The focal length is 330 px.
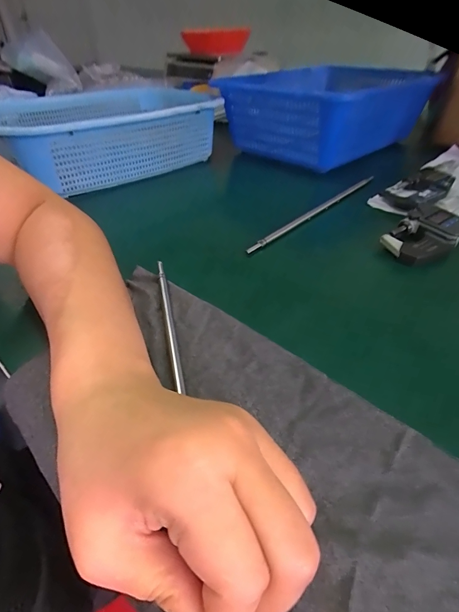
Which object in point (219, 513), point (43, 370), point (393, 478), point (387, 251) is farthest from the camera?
point (387, 251)

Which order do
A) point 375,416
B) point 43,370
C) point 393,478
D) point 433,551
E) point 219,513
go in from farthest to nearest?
point 43,370 > point 375,416 > point 393,478 > point 433,551 > point 219,513

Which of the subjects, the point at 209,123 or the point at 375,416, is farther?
the point at 209,123

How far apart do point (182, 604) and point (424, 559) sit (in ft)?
0.32

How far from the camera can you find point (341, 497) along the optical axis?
0.15 m

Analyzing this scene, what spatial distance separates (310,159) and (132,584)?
50.7 centimetres

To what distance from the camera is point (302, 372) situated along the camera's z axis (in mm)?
205

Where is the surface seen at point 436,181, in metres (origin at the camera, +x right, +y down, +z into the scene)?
(0.260, -0.156, 0.414)

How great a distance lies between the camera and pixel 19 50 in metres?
0.84

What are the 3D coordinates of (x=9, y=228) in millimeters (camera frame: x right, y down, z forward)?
(-153, -54, 233)

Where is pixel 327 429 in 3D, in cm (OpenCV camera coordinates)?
(5.2, 6.6, 17.6)

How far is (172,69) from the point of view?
0.86 metres

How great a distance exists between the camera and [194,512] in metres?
0.10

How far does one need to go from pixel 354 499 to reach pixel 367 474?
14 millimetres

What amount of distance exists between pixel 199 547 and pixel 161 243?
0.58 metres

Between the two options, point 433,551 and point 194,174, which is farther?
point 194,174

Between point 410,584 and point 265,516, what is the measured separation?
7.5 centimetres

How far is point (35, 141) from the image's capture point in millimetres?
378

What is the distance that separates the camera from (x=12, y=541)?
0.822ft

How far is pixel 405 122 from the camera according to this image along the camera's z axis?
24.86 inches

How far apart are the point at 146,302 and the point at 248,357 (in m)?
0.10

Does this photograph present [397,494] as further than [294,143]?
No

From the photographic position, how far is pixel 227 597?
96mm
